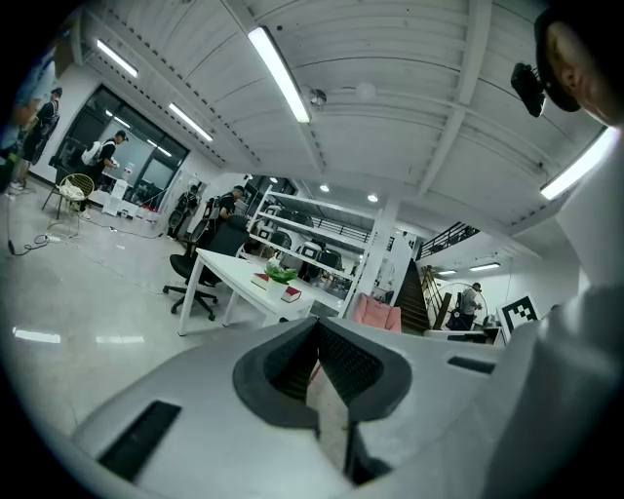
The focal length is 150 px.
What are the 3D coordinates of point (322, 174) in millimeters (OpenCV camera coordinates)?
(164, -1453, 2814)

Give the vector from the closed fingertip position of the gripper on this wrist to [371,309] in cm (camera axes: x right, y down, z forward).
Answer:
(78.0, 81.1, 173.3)

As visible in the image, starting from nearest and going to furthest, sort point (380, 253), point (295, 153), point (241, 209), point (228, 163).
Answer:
point (380, 253) → point (295, 153) → point (228, 163) → point (241, 209)

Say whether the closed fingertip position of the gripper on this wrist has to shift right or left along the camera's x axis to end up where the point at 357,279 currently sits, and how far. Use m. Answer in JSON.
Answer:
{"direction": "right", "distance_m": 0.507}

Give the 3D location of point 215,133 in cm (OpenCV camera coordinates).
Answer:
(-233.4, -270.1, 259.0)

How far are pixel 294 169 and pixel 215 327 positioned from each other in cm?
325.9

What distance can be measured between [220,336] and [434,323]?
489.1cm

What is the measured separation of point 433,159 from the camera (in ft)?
4.679

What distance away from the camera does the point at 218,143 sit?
3035mm

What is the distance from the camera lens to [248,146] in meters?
2.912

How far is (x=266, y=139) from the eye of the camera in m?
2.519

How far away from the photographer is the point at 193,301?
135.4 cm

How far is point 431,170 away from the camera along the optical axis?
59.95 inches

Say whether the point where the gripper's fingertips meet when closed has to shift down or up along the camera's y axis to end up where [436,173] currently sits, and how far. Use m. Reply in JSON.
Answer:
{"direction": "up", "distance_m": 1.032}

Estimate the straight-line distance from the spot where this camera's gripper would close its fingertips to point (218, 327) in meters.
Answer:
1.646

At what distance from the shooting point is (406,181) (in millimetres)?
2177

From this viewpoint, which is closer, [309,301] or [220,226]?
[309,301]

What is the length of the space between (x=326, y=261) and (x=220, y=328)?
1.482 meters

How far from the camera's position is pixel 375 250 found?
2.095 m

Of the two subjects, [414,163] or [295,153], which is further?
[295,153]

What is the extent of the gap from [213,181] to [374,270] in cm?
525.5

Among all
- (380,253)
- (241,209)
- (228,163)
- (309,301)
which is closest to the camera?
(309,301)

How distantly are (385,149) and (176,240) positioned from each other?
5204 mm

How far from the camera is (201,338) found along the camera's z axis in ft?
3.112

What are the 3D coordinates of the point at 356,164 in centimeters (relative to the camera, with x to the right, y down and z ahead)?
(74.3, -145.0, 234.7)

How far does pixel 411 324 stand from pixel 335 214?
12.214 feet

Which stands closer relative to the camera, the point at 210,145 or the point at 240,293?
the point at 240,293
